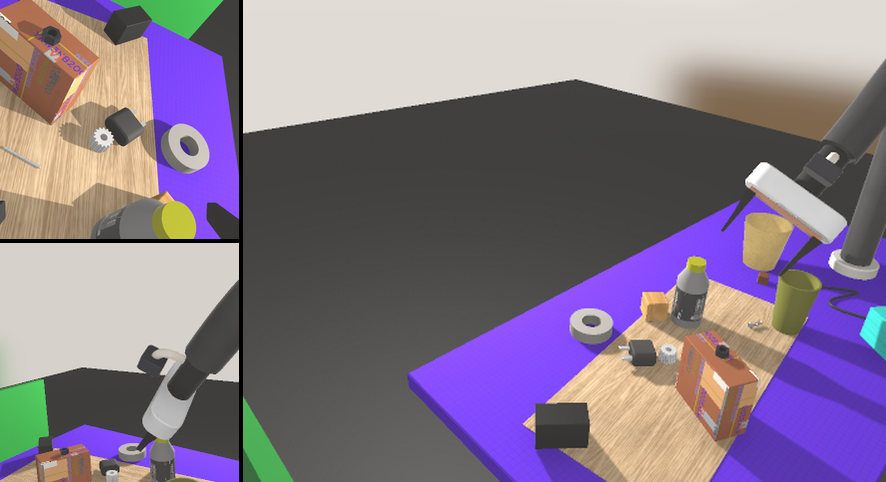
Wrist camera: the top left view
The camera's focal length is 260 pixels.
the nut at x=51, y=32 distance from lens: 25.7 cm
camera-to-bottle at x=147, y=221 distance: 20.3 cm
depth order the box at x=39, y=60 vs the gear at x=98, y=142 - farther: the gear
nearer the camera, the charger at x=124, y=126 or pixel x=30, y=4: pixel x=30, y=4
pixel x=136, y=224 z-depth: 20.8 cm
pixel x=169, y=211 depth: 19.5 cm
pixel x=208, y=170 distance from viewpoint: 39.8 cm
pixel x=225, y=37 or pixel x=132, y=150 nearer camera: pixel x=132, y=150
